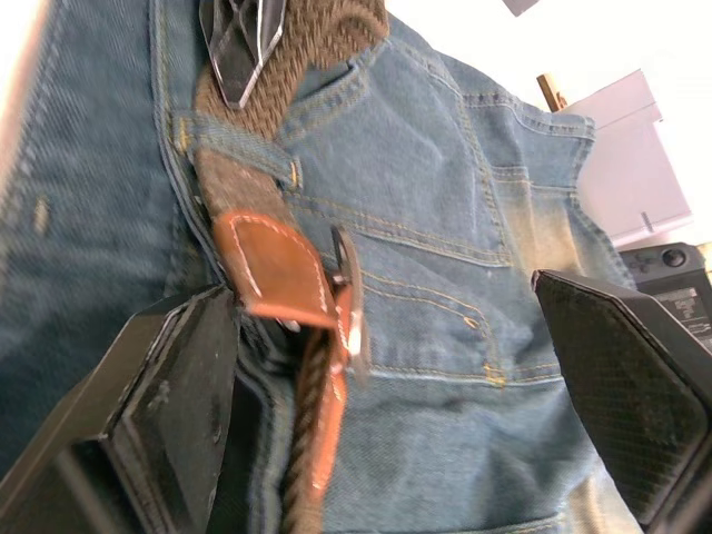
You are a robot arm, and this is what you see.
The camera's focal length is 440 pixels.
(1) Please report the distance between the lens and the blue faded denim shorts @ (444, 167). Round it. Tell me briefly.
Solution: In camera coordinates, the blue faded denim shorts @ (444, 167) has a depth of 28 centimeters.
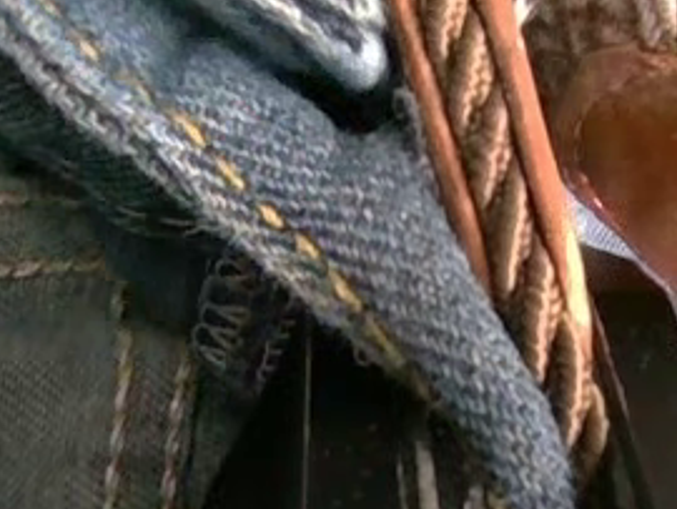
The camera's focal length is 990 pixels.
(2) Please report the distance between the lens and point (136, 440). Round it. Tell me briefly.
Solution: In camera coordinates, point (136, 440) has a depth of 9 centimeters.
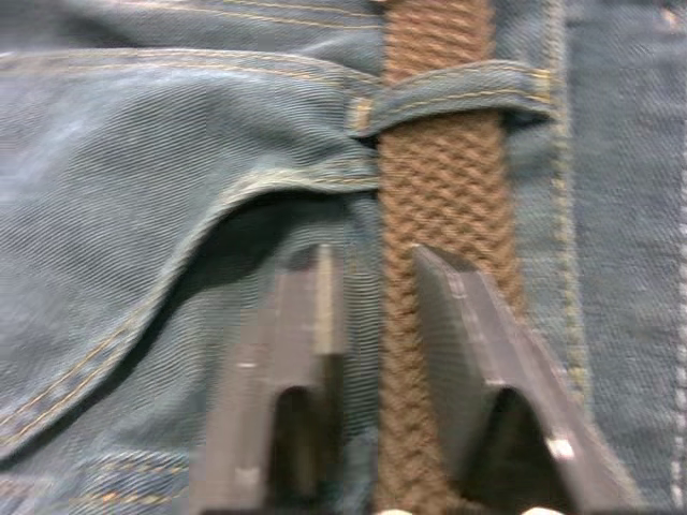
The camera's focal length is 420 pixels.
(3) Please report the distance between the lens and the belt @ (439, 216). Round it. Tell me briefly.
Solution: In camera coordinates, the belt @ (439, 216) has a depth of 11 centimeters.
